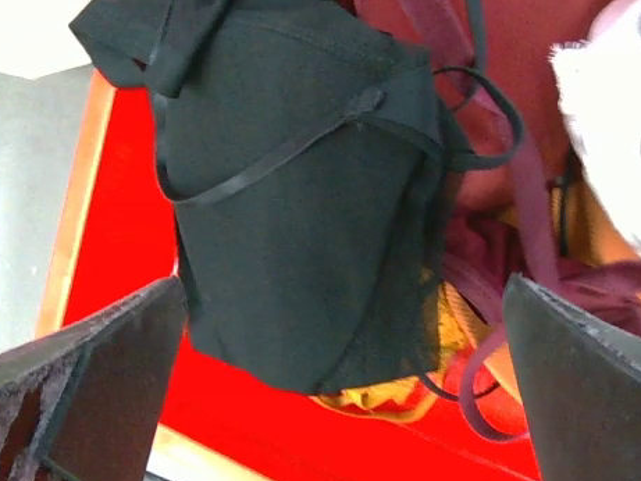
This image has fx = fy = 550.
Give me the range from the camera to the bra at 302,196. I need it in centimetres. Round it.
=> 17cm, roughly.
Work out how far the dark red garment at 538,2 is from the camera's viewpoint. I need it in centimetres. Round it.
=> Around 20cm.
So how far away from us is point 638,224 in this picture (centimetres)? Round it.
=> About 17cm.
